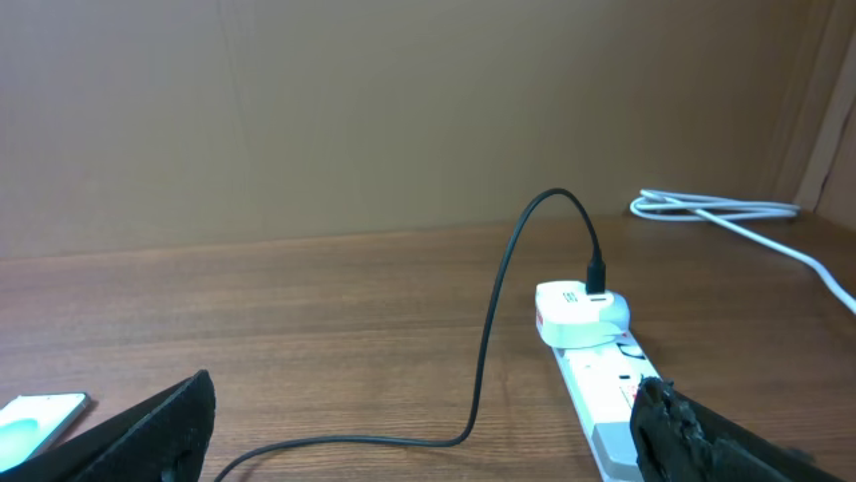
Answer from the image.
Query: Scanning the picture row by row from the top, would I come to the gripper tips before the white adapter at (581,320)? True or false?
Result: False.
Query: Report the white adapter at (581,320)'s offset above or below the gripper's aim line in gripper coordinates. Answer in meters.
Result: It's 0.121 meters down.
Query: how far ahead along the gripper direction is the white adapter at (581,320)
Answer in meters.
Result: Approximately 0.203 meters.
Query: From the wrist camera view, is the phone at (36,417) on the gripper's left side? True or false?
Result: true
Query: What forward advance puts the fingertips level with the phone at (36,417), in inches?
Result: The phone at (36,417): 6.9 inches.
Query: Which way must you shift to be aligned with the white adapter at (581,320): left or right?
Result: Right, I think.
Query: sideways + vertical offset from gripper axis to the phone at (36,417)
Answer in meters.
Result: It's 0.306 meters left and 0.196 meters down in the gripper's frame.
